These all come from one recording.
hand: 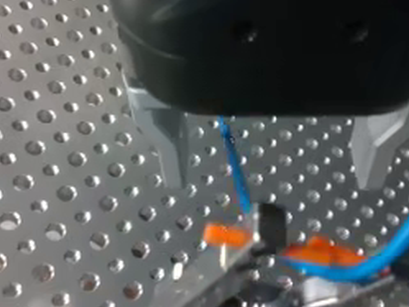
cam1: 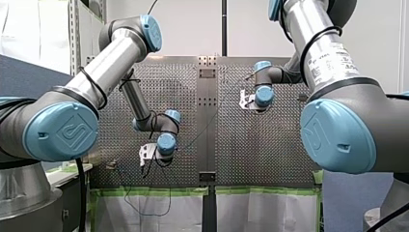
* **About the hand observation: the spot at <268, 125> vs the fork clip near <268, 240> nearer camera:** The fork clip near <268, 240>.
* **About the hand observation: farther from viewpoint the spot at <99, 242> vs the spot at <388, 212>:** The spot at <388, 212>.
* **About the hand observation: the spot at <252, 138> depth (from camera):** 31 cm.
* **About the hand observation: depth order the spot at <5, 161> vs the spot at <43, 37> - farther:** The spot at <43, 37>.
